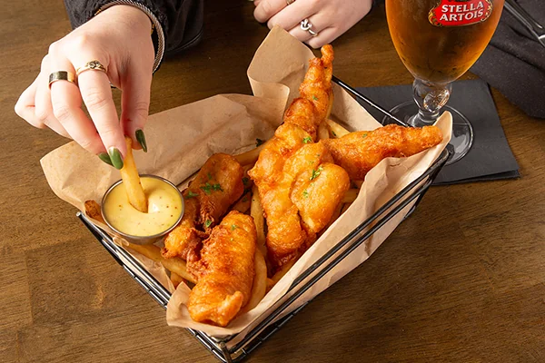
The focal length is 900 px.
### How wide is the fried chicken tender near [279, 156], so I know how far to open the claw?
Around 6.7 centimeters across.

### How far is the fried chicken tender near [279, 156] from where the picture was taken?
Roughly 67.3 centimeters.

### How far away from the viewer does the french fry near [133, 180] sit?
The depth is 63.3 centimeters.

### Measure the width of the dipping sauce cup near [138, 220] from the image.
I'd say 5.9 centimeters.

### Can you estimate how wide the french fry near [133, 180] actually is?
My estimate is 1.2 centimeters.

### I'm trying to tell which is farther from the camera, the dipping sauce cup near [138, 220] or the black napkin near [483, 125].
The black napkin is deeper.

